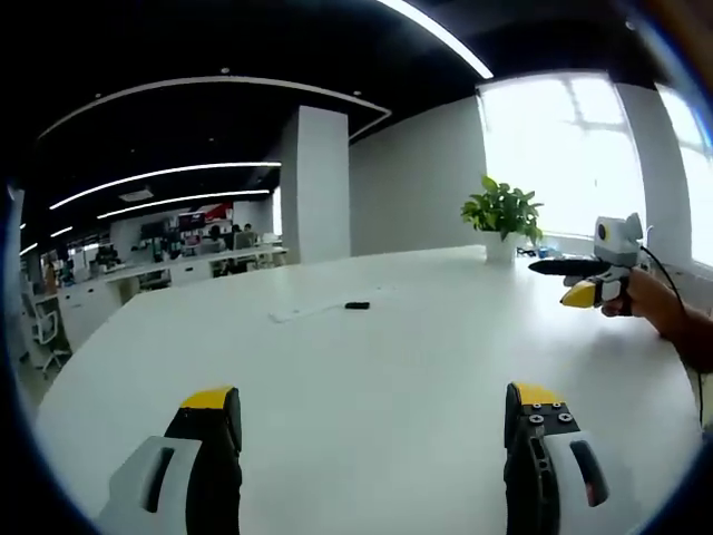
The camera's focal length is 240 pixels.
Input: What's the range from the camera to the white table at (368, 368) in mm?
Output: 229 mm
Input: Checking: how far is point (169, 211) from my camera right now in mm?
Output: 3973 mm
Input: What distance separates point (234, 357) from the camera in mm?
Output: 241 mm
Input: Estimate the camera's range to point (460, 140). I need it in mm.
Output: 2113 mm
